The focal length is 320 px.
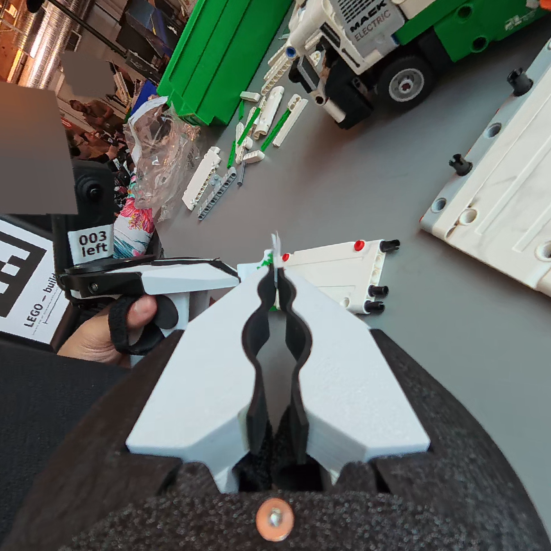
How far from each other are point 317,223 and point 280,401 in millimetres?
120

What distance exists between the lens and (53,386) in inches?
7.76

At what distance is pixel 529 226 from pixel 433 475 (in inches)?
3.68

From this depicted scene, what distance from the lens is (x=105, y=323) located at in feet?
0.777

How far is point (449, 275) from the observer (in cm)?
13.1

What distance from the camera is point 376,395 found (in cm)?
7.2

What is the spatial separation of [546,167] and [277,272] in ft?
0.335

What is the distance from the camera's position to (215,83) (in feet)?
1.614

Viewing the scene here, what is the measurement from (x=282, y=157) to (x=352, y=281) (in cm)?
19.2

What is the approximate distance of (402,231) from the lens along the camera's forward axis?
0.161m

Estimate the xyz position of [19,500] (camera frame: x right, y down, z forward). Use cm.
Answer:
(-11.6, 10.3, 13.6)

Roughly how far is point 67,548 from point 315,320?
0.245 ft

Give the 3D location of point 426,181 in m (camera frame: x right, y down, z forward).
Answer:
(0.076, -0.046, 0.162)

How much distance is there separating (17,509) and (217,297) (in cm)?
21.8

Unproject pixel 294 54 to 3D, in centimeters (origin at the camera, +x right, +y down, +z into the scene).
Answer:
(1.1, -11.8, 18.3)

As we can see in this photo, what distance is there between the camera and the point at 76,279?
223mm

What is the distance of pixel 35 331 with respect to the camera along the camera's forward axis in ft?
1.627

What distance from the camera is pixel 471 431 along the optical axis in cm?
6.3
